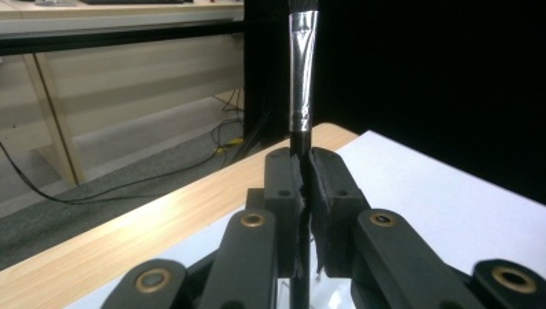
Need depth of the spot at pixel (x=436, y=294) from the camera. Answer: About 0.050 m.
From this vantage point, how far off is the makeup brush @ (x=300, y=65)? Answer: About 0.094 m.
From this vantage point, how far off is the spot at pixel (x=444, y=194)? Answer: About 0.458 m.
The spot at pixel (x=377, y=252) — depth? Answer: About 0.060 m.
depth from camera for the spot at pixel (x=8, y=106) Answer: About 1.020 m.
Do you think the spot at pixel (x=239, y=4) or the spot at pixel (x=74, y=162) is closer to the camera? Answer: The spot at pixel (x=74, y=162).
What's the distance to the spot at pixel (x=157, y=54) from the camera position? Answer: About 1.367 m.
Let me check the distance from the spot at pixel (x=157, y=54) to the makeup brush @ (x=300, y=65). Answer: About 1.449 m.
